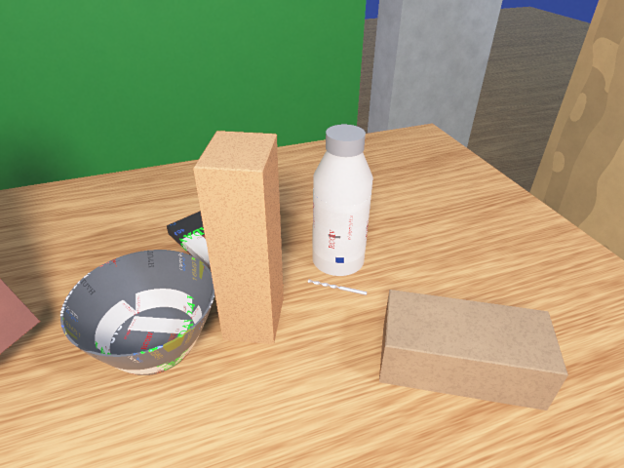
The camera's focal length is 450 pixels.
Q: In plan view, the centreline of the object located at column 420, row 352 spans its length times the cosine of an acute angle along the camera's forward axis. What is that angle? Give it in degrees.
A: 80
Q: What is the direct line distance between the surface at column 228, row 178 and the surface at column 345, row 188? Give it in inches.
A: 4.6
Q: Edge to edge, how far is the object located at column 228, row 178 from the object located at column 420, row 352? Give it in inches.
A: 3.1
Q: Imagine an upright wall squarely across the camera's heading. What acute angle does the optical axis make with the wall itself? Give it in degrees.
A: 52
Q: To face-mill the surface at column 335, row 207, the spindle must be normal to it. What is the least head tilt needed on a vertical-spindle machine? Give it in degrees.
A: 89
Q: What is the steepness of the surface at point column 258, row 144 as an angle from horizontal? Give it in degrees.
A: 0
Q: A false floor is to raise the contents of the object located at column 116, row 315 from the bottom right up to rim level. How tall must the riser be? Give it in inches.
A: 1.7
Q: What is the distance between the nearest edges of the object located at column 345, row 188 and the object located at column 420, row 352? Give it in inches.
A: 2.5
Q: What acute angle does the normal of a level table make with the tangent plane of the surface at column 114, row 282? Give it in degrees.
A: 22
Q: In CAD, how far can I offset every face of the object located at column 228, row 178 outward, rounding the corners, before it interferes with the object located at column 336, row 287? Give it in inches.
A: 1.1
